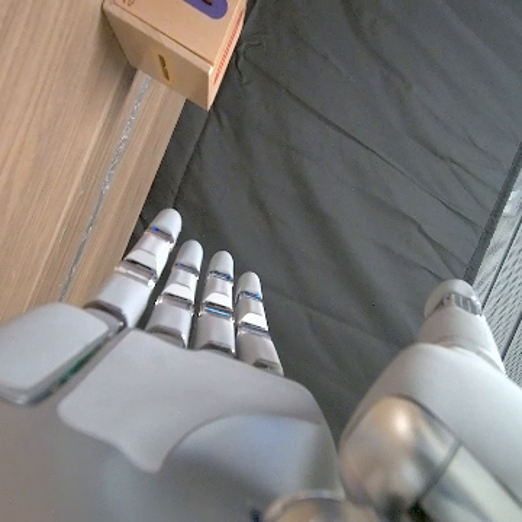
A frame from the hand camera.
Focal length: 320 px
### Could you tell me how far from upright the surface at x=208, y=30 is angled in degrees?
2 deg

